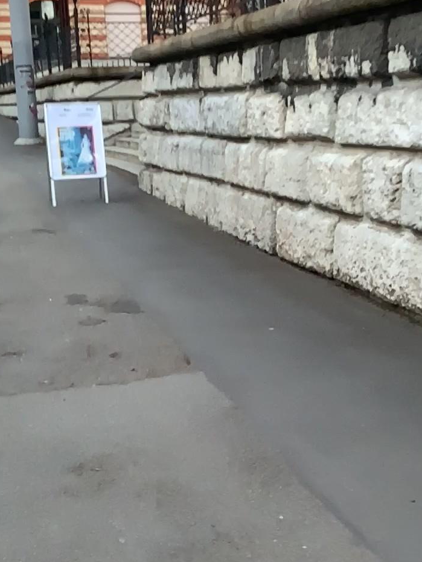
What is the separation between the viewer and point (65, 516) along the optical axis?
3.27 m

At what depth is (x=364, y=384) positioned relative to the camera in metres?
4.47

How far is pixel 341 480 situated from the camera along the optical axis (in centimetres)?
346

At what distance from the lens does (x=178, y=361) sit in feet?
16.2

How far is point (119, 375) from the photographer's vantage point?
4746 mm

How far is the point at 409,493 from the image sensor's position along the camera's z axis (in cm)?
332

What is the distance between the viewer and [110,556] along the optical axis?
2990mm

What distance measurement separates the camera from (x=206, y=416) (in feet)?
13.7
